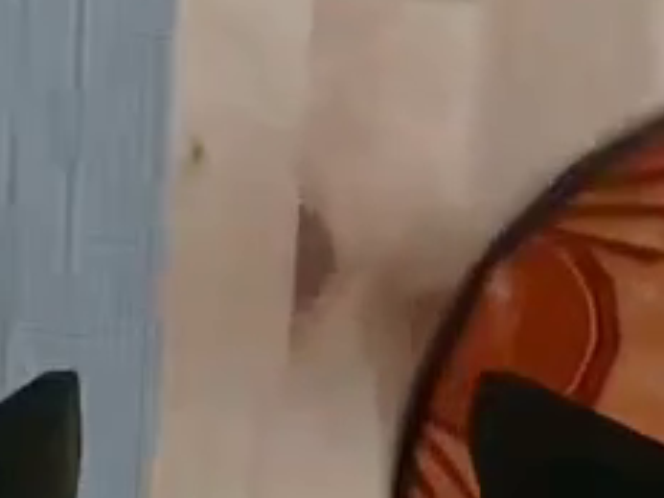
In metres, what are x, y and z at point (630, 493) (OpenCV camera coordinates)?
(0.024, 0.020, 0.079)

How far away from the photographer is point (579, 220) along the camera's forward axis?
0.842 ft

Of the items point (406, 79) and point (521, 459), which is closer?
point (521, 459)

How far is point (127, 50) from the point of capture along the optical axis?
247mm

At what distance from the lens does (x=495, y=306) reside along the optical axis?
0.26 meters

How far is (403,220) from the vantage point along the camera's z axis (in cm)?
25.4

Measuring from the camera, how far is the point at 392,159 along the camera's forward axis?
9.96 inches

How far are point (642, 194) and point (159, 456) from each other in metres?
0.15

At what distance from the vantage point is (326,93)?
0.25 m

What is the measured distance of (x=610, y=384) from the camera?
0.850ft

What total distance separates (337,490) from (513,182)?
94 millimetres

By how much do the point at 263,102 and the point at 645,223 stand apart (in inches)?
4.12

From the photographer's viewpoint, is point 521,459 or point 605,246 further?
point 605,246

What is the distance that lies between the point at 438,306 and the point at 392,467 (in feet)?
0.15

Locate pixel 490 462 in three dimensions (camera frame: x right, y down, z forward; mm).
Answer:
(17, 23, 104)

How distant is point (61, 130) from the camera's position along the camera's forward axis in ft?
0.81

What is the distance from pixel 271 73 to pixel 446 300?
76 millimetres

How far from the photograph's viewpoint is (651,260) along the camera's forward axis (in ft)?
0.85

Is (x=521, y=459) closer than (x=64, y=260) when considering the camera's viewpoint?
Yes

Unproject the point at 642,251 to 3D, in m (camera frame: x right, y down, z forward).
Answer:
(0.079, 0.001, 0.258)
